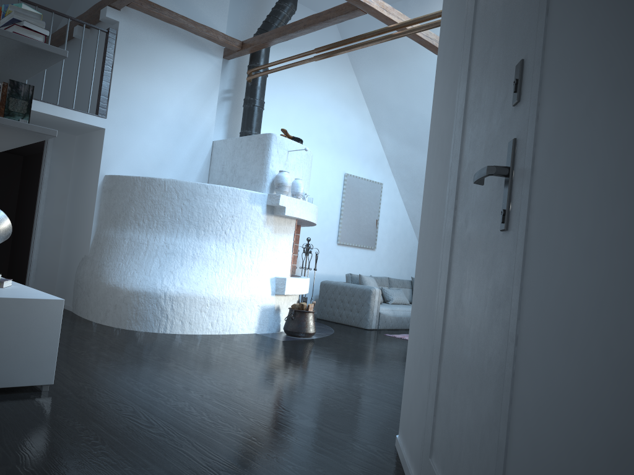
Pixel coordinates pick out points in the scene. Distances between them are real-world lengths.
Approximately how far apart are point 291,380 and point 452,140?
2444mm

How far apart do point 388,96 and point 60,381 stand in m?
7.17

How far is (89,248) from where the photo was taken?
6163 mm

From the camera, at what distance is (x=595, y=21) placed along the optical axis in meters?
0.91

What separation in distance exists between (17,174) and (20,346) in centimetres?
646

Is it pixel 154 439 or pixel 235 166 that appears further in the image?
pixel 235 166

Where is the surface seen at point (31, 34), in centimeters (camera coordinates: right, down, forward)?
(-153, -109, 294)

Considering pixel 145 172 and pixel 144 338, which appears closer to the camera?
pixel 144 338

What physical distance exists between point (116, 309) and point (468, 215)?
15.1 feet

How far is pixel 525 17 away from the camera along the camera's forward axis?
1307 mm

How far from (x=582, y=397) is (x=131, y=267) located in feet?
17.6

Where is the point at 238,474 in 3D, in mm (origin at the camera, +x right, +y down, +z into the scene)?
(-308, 935, 2161)

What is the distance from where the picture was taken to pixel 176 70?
22.3ft

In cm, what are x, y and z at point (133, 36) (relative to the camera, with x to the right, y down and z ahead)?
(-214, -235, 640)

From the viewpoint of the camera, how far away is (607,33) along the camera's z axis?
0.86 metres

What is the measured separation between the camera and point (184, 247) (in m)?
5.84

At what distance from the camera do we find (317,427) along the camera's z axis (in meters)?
2.91

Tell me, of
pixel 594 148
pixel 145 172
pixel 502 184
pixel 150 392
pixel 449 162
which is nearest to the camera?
pixel 594 148

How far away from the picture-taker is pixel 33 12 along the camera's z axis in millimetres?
2971

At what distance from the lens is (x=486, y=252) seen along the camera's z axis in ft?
4.79

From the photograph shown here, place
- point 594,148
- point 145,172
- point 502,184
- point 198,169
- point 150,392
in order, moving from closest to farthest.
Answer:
point 594,148 → point 502,184 → point 150,392 → point 145,172 → point 198,169

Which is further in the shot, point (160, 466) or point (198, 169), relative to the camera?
point (198, 169)

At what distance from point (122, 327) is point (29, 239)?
3281mm
